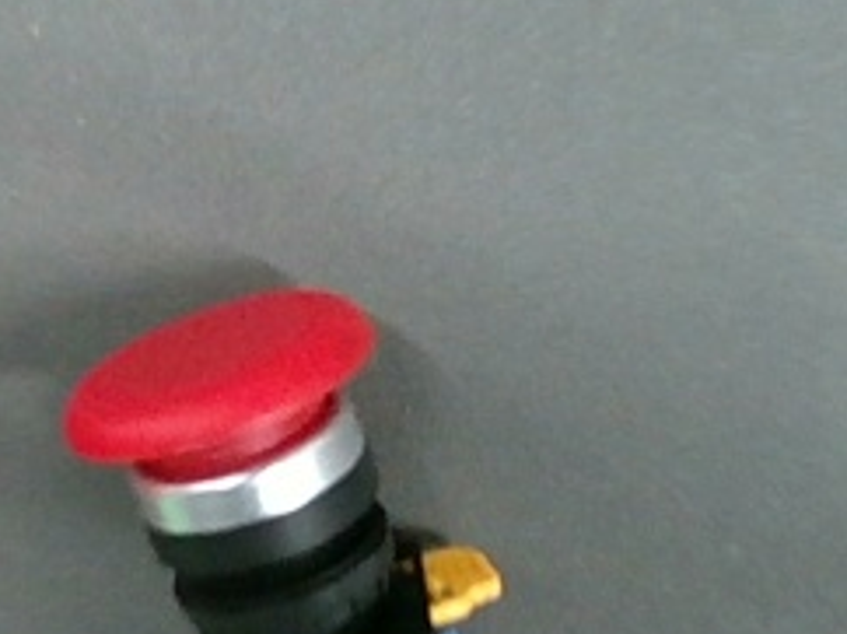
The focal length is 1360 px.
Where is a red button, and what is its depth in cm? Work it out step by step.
Position in the image: (236, 383)
Endpoints: (72, 440), (377, 338)
Size in the image = sqrt((377 - 72)^2 + (440 - 338)^2) = 322 px
Real size ≈ 3.9 cm
Depth = focal length * real size / size in the image = 1360 * 3.9 / 322 = 16.5 cm
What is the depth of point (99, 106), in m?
0.17
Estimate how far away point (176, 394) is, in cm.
15.6
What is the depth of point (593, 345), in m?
0.18
